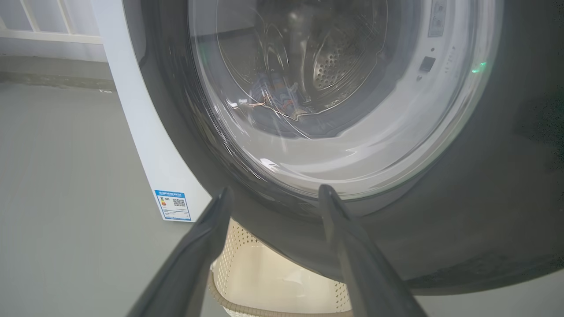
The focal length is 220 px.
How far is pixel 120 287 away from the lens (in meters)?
0.42

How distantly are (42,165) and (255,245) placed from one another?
28.61 inches

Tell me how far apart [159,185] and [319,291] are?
1.389 feet

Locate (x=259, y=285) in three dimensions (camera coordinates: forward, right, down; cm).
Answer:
(47.1, -4.8, 29.6)

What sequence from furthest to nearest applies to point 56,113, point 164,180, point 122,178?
point 56,113, point 122,178, point 164,180

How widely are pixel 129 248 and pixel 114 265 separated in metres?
0.04

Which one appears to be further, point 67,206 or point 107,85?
point 107,85

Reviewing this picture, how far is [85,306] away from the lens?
0.39 m

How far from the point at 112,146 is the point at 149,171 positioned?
0.46 meters

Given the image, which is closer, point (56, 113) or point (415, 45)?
point (415, 45)

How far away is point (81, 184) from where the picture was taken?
24.17 inches

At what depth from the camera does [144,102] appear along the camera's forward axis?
0.34 metres

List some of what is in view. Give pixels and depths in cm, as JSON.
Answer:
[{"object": "cream basket", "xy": [264, 282], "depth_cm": 47.9}, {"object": "blue label sticker", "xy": [174, 204], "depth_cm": 50.5}]

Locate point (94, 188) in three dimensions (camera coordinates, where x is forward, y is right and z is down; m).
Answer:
(0.612, -0.547, 0.105)

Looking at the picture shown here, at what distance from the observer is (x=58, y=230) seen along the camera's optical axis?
1.638 ft

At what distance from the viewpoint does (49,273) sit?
422 millimetres

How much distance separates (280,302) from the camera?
45.0cm

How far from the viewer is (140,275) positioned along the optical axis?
17.69 inches
